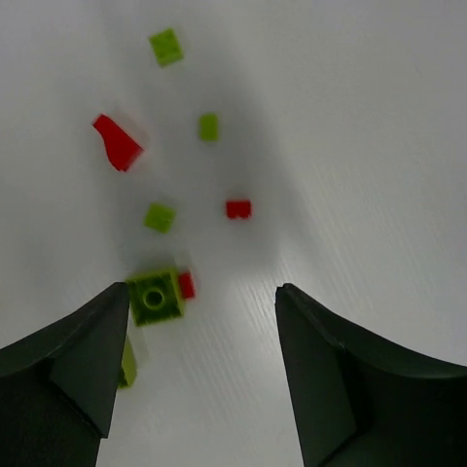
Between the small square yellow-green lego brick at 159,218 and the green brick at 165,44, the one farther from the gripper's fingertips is the green brick.
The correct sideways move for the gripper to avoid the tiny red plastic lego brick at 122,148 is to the right.
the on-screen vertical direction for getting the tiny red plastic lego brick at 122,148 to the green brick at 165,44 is up
